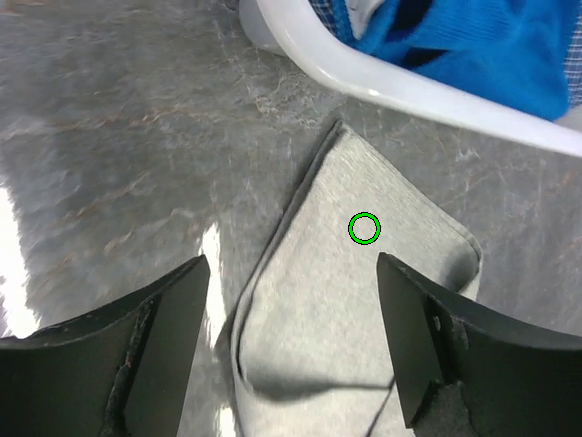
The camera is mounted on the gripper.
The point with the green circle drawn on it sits 13.1 cm from the gripper's fingertips.
